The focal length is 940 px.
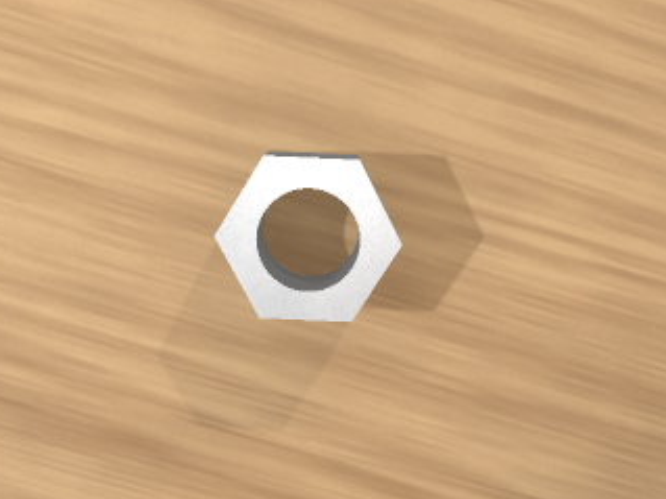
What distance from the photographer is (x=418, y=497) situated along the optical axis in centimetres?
25.5

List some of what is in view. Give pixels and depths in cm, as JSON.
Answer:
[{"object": "nut", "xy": [284, 284], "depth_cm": 22.6}]

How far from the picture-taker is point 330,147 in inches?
9.48

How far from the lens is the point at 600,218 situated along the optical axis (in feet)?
0.80

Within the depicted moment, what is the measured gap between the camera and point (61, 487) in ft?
0.84

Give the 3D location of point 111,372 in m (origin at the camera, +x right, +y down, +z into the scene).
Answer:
(-0.059, 0.033, 0.250)

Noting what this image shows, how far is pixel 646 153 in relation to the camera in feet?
0.79

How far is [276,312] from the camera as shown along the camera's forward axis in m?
0.23

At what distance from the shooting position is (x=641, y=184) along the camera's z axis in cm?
24.2

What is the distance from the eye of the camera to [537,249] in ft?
0.80

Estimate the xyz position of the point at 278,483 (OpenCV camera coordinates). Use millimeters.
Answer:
(-15, 64, 255)
